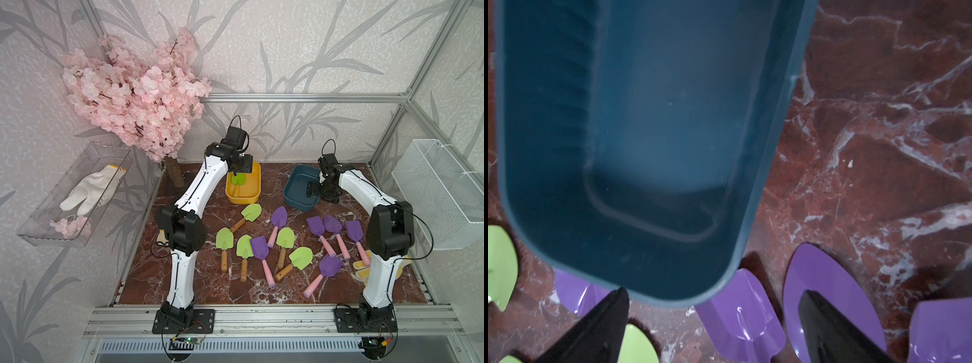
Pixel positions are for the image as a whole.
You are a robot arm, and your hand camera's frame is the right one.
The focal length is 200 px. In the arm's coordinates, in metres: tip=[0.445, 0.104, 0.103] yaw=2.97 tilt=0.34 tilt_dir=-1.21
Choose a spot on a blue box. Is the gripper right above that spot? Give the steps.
Blue box: pixel (648, 126)
Going straight down, the gripper lands at: (722, 264)
Gap right in the image ≈ -0.073 m
Gap up in the image ≈ 0.080 m
Image right, in the arm's axes = (cos(yaw), sin(yaw)) = (cos(2.97), sin(2.97)) = (-0.985, 0.171)
Image up, in the arm's axes = (-sin(yaw), cos(yaw)) = (-0.171, -0.985)
Move = gap right * image right + gap up * image up = -0.073 * (-0.985, 0.171) + 0.080 * (-0.171, -0.985) = (0.058, -0.091) m
Goal = tip + move = (0.445, 0.104) + (0.058, -0.091) = (0.503, 0.013) m
Distance to move = sqrt(0.058^2 + (-0.091)^2) = 0.108 m
Lined up (within 0.02 m)? 0.108 >= 0.02, so no
